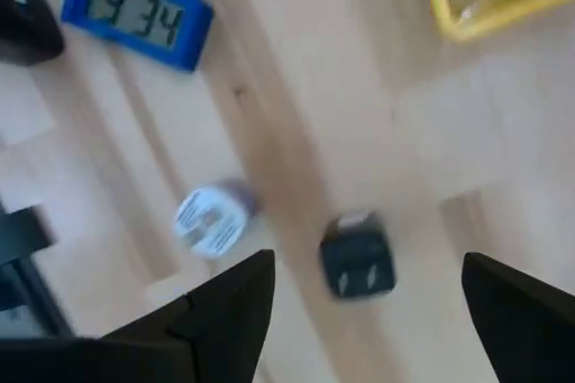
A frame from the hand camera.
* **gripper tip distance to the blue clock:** 161 mm
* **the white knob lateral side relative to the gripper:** Left
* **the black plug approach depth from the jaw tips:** 48 mm
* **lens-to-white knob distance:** 167 mm
